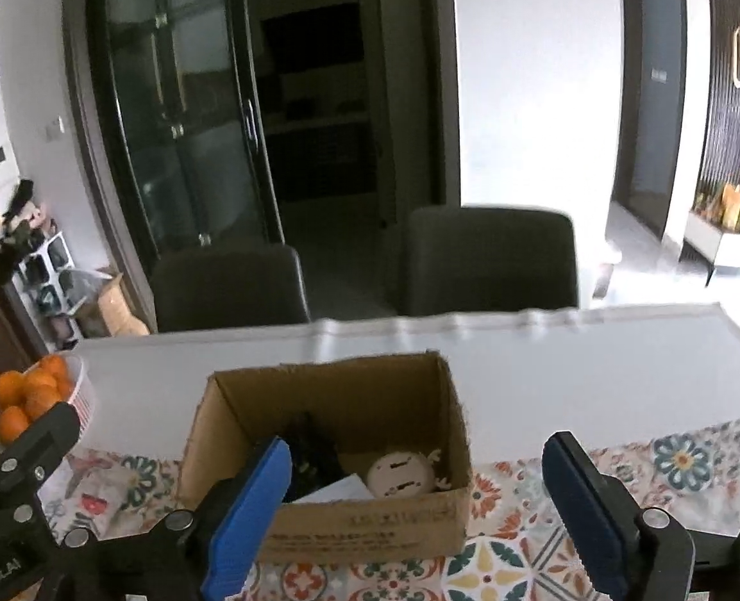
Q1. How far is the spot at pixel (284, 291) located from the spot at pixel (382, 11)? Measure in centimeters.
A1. about 119.7 centimeters

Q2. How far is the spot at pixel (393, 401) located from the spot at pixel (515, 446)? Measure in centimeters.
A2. about 16.8 centimeters

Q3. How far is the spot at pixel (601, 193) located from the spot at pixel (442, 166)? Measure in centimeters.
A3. about 63.8 centimeters

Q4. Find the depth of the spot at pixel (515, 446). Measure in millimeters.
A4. about 426 millimeters

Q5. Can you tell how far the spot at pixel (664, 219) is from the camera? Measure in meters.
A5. about 2.440 meters

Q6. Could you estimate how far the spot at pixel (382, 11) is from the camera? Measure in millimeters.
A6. about 1206 millimeters

